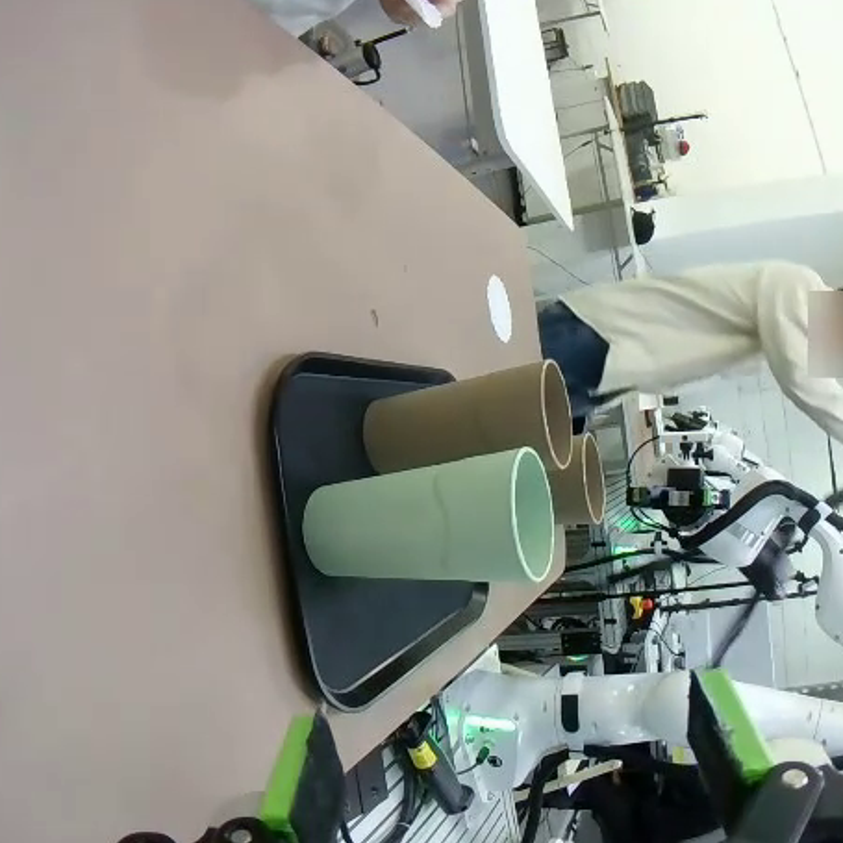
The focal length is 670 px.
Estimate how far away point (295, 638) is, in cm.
42.5
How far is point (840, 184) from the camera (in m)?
4.029
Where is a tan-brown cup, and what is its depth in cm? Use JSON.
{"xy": [495, 412], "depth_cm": 48.6}
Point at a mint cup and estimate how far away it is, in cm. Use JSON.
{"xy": [464, 519], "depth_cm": 38.8}
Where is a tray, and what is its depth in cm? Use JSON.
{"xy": [364, 630], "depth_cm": 51.5}
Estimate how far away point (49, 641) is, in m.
0.234
